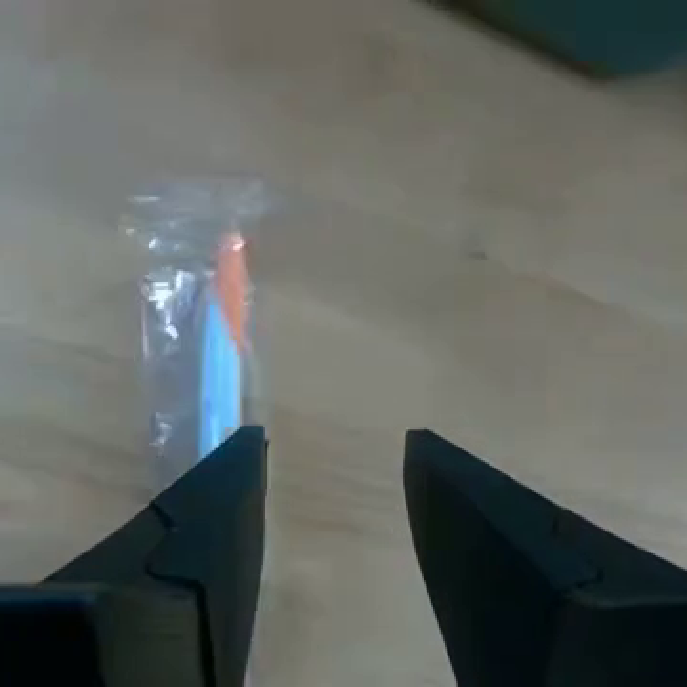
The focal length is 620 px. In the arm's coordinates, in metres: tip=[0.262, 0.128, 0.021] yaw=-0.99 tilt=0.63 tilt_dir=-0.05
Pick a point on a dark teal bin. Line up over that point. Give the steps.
Dark teal bin: pixel (621, 37)
Spot straight below the gripper: (288, 453)
Offset right in the picture ≈ 0.075 m
Offset up in the picture ≈ 0.098 m
Picture right, in the arm's axes = (cos(yaw), sin(yaw)) = (cos(-0.99), sin(-0.99)) = (0.549, -0.836)
Picture up, in the arm's axes = (-sin(yaw), cos(yaw)) = (0.836, 0.549)
Move = offset right × picture right + offset up × picture up = 0.075 × (0.549, -0.836) + 0.098 × (0.836, 0.549) = (0.123, -0.009) m
New position = tip + move = (0.262, 0.128) + (0.123, -0.009) = (0.385, 0.119) m
Length of the move = √(0.123² + (-0.009)²) = 0.123 m
Already lined up (within 0.02 m)? 0.123 ≥ 0.02, so no
